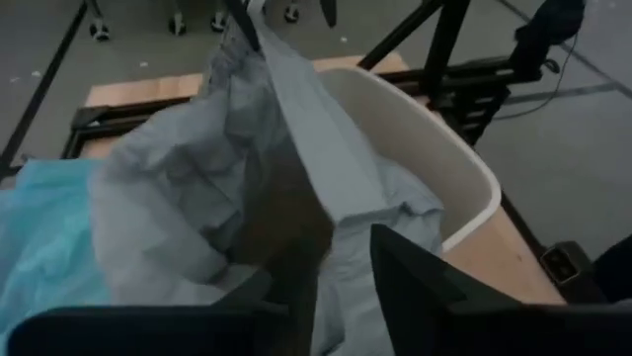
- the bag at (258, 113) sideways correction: 0.059 m to the left
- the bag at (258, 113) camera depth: 0.256 m
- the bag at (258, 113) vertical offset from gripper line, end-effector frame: 0.019 m up
